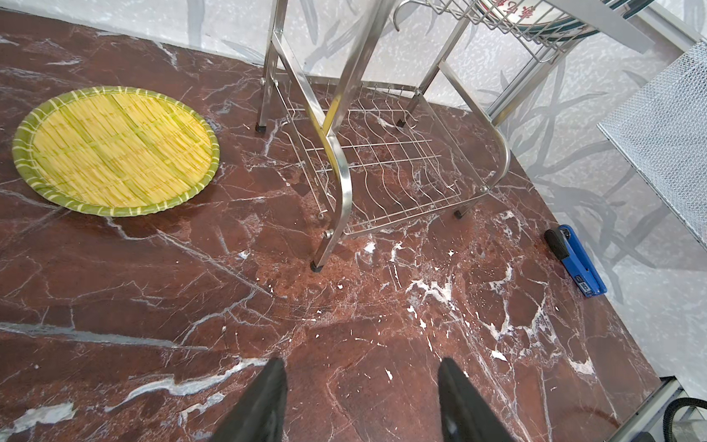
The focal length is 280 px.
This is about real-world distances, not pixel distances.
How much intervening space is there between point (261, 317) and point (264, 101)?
0.28 m

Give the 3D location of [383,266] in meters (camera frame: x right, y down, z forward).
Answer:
(0.046, 0.062, 0.415)

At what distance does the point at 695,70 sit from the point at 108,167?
896 millimetres

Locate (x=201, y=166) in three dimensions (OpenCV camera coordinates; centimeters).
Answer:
(-18.9, -6.5, 36.3)

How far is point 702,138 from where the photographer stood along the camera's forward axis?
464 mm

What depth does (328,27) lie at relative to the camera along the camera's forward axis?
0.55 meters

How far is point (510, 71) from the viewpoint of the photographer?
2.563ft

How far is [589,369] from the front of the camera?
478 millimetres

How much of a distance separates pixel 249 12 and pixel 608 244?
896 millimetres

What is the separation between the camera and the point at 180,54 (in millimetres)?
465

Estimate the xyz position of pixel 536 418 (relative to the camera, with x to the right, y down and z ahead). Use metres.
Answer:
(0.257, 0.257, 0.390)

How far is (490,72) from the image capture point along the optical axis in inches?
29.90

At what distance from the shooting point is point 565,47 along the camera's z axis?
1.104ft

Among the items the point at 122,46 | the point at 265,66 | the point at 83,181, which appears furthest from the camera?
the point at 122,46

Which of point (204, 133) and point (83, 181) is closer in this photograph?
point (83, 181)

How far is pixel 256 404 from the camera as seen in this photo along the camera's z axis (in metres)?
0.07

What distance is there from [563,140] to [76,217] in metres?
0.96

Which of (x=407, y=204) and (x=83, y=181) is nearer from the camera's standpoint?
(x=83, y=181)

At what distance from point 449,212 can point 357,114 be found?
0.862 feet

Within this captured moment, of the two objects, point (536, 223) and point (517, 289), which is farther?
point (536, 223)

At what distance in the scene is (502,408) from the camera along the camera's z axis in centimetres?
37.8

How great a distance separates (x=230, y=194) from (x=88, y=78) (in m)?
0.23

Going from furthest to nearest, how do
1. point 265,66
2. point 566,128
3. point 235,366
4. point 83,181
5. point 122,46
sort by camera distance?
point 566,128
point 122,46
point 265,66
point 83,181
point 235,366
